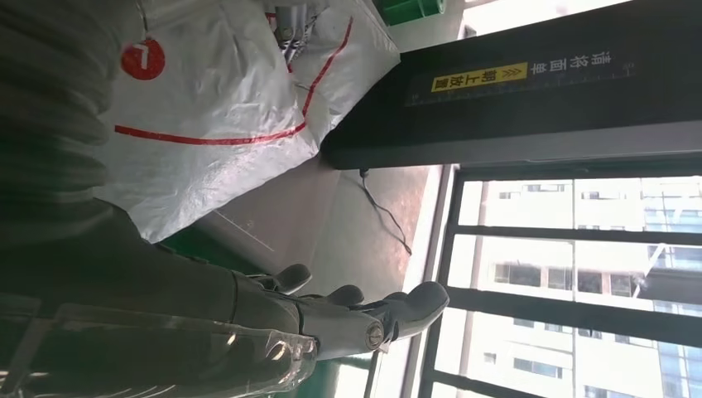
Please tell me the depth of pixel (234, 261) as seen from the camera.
32.7 cm
